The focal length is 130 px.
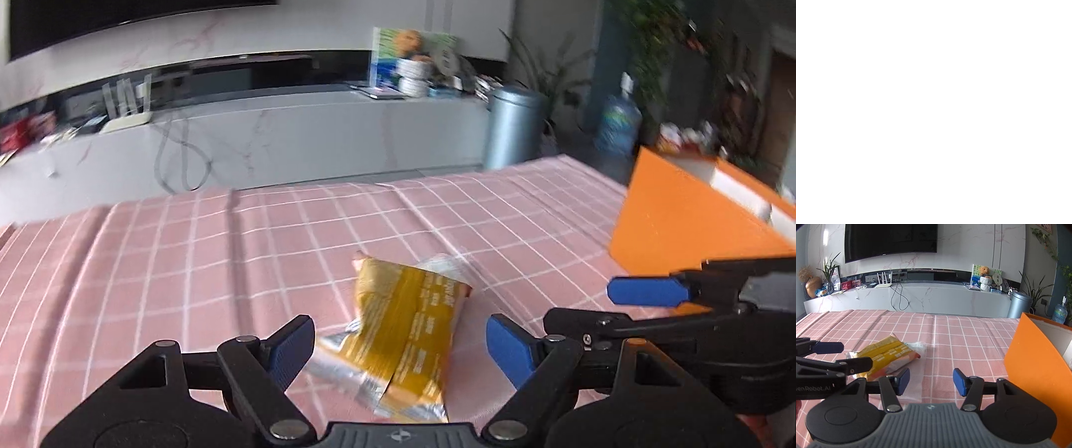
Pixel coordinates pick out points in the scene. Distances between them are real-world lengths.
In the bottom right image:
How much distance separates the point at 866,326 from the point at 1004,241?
176.3 cm

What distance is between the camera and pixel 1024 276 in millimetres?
1281

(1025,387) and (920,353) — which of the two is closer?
(1025,387)

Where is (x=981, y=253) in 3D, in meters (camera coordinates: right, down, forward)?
(0.589, -1.044, 1.210)

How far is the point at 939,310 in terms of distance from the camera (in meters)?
1.424

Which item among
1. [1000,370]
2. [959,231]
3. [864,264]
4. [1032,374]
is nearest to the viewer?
[1032,374]

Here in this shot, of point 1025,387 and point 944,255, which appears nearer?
point 1025,387

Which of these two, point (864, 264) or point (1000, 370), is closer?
point (1000, 370)

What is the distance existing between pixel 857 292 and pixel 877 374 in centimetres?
153.2

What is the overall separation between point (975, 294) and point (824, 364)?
4.692 ft

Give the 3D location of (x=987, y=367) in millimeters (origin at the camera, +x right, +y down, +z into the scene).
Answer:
(111, 55, 237)

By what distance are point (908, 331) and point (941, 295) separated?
1.091 m

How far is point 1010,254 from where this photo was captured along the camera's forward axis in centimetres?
114.6

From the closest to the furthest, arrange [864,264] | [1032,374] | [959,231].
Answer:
[1032,374], [959,231], [864,264]

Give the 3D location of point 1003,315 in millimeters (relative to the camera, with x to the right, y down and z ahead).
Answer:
(876, -301, 1401)

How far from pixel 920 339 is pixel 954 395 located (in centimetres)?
16.5

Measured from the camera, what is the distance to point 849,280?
144.7 cm

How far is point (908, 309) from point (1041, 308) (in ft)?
6.826

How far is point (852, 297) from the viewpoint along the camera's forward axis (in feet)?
4.409

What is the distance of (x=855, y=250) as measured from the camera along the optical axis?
112.0 centimetres

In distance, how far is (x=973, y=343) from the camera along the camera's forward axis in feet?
1.000

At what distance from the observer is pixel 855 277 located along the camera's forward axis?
1433 mm

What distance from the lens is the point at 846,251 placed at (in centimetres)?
110.5
